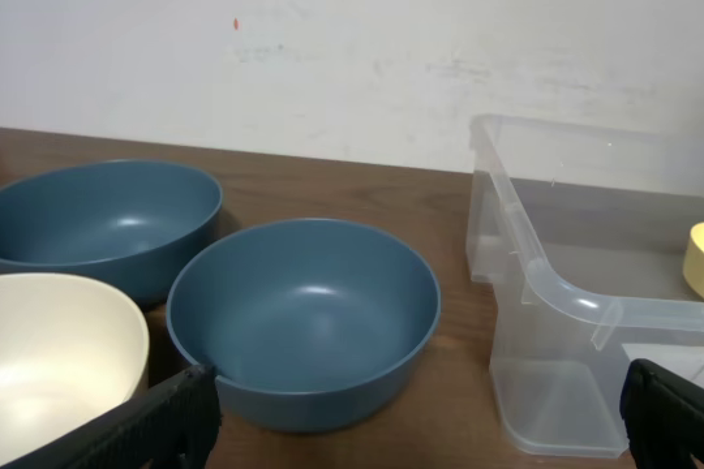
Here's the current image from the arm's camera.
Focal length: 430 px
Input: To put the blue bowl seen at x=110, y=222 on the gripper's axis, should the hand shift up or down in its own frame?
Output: down
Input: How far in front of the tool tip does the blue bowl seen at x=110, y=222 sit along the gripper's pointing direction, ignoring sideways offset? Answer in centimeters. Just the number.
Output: 29.0
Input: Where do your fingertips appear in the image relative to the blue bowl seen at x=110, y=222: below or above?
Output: below
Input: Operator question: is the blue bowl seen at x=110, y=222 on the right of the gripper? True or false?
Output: false
